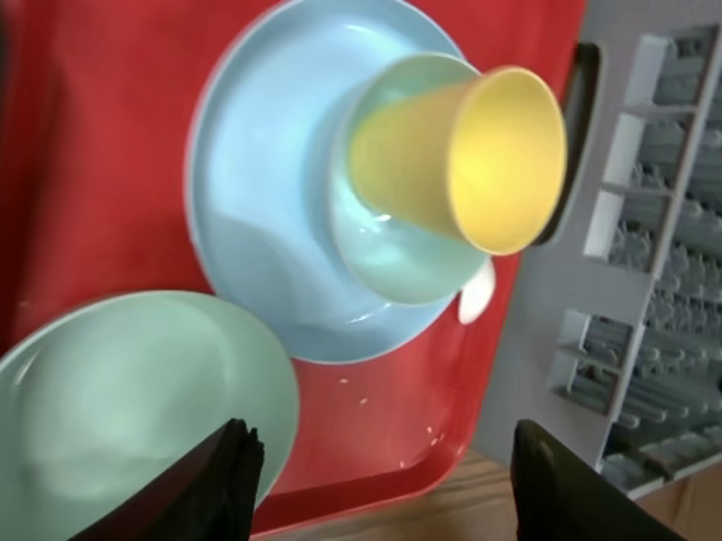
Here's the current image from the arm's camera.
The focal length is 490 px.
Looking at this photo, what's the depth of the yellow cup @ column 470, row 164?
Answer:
10.1 in.
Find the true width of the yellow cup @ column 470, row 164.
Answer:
3.6 in.
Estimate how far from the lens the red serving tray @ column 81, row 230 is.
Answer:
7.5 in.
